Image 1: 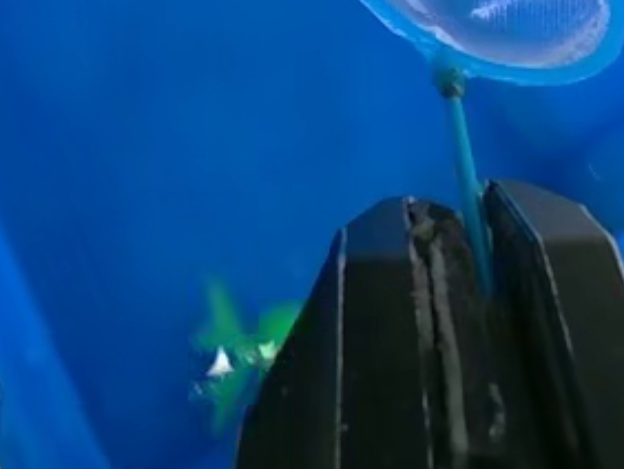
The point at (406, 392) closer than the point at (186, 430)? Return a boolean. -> true
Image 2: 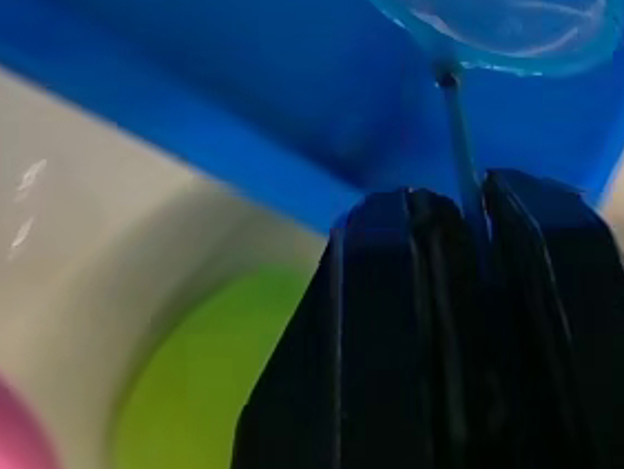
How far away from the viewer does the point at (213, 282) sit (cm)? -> 26.1
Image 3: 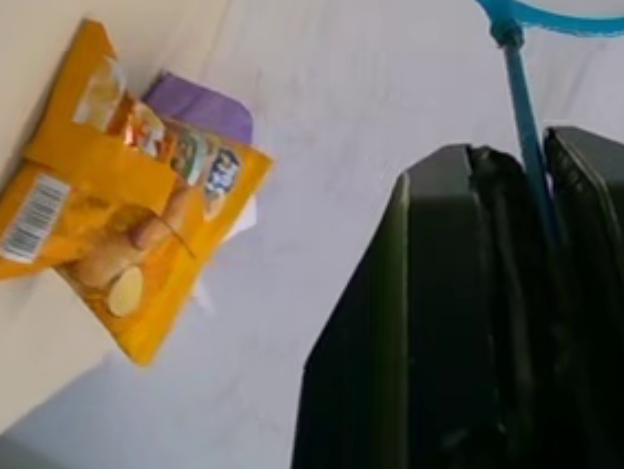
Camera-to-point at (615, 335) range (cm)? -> 6.3
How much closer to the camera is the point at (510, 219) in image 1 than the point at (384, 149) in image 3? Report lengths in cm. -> 58.9
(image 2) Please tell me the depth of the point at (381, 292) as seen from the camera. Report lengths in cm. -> 6.9
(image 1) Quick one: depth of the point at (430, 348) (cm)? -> 6.6
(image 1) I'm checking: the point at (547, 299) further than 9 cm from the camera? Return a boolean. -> false
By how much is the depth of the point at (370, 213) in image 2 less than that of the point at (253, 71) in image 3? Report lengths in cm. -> 59.6
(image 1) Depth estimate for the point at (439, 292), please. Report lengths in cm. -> 7.2
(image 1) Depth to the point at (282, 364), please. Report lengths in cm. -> 6.9
